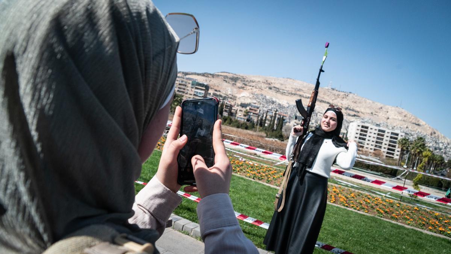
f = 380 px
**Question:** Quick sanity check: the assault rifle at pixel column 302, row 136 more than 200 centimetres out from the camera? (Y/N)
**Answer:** Y

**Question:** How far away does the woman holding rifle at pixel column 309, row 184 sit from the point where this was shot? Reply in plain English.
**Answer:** The camera sees the woman holding rifle at pixel column 309, row 184 at a depth of 238.9 centimetres.

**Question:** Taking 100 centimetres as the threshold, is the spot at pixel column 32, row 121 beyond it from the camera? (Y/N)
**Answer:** N

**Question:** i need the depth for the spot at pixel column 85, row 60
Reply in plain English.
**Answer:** From the viewpoint of this photo, the spot at pixel column 85, row 60 is 66.9 centimetres away.

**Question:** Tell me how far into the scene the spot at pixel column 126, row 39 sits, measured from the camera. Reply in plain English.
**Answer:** Along the camera's viewing axis, the spot at pixel column 126, row 39 is 69.5 centimetres out.

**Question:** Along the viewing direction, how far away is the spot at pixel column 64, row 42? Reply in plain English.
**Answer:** Measured from the camera, the spot at pixel column 64, row 42 is 65.9 centimetres away.

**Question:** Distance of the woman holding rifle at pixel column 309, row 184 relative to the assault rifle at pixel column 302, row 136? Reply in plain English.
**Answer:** The assault rifle at pixel column 302, row 136 and the woman holding rifle at pixel column 309, row 184 are 38.6 centimetres apart.

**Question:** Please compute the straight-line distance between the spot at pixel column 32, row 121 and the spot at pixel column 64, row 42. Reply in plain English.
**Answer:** The spot at pixel column 32, row 121 and the spot at pixel column 64, row 42 sit about 14.7 centimetres from each other.

